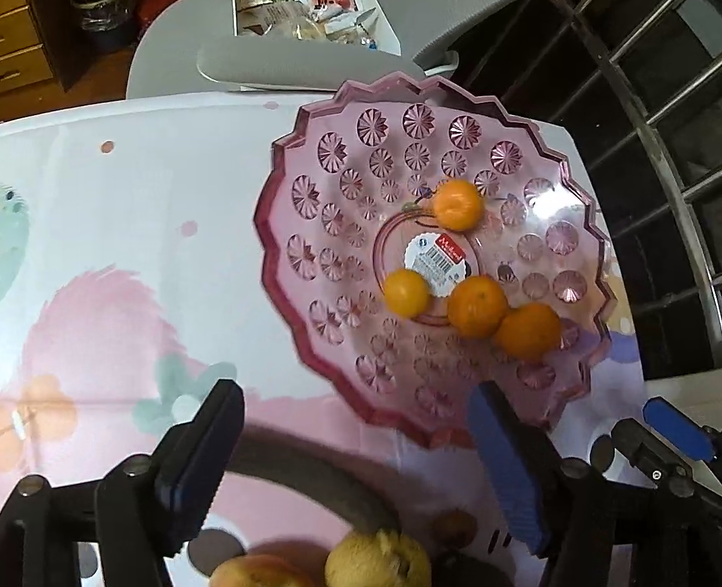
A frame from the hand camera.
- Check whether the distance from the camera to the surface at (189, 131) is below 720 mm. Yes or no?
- yes
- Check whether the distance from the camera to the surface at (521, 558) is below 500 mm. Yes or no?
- yes
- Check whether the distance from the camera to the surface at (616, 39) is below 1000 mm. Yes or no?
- yes
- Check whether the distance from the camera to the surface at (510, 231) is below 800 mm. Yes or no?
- yes
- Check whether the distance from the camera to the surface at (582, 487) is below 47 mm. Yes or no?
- no
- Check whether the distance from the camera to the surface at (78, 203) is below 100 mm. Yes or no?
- no
